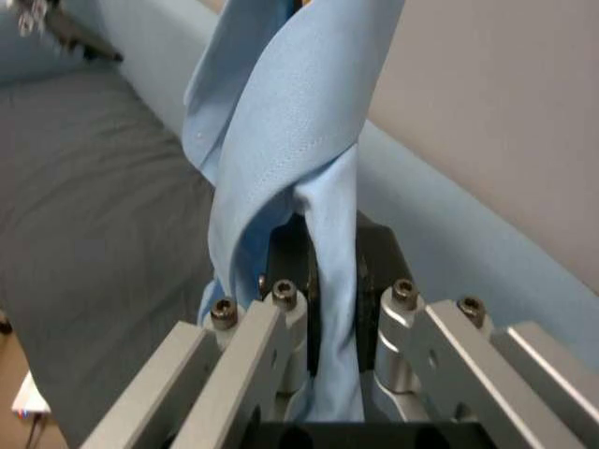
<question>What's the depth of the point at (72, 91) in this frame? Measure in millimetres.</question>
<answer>Close to 1181 mm.</answer>
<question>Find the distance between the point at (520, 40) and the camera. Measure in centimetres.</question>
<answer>Close to 49.2 cm.</answer>
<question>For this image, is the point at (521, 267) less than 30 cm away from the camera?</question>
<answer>No.</answer>
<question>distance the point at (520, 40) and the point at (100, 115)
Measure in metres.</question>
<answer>1.247 m</answer>
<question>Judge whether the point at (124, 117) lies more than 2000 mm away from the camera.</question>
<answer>No.</answer>
